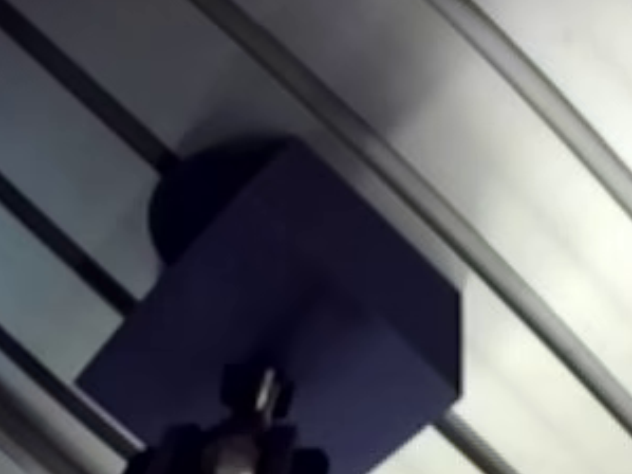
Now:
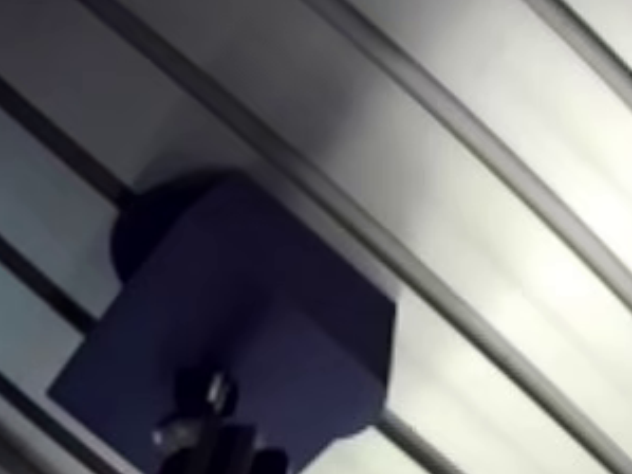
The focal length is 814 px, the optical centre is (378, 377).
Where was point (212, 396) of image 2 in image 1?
[263, 397]
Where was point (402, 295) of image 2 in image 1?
[467, 281]
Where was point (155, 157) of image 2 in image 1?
[200, 116]
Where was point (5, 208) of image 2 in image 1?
[30, 166]
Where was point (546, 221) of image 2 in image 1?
[626, 209]
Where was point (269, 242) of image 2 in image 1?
[330, 219]
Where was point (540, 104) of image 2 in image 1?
[629, 83]
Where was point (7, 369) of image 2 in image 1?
[28, 341]
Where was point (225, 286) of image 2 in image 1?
[283, 270]
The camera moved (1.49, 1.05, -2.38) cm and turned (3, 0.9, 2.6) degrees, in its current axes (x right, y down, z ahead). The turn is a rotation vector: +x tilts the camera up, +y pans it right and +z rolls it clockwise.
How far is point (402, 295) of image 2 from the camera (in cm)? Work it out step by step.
Same point in image 1: (467, 281)
Lens distortion: small
Without the rotation = (467, 281) rotated by (-3, -0.9, -2.6) degrees = (450, 320)
Parallax in x = 450 - 402 = 48 px
Pixels from centre = 450 - 378 = 72 px
Depth = (focal length * move right - pixels from centre * move ahead) / parallax = (814 * 1.49 - 72 * (-2.38)) / 48 = (1212.86 - (-171.36)) / 48 = 1384.22 / 48 = 28.8 cm
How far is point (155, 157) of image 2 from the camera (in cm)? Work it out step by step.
Same point in image 1: (200, 116)
Lens distortion: too large to triangulate
Estimated depth ~ 27.1 cm
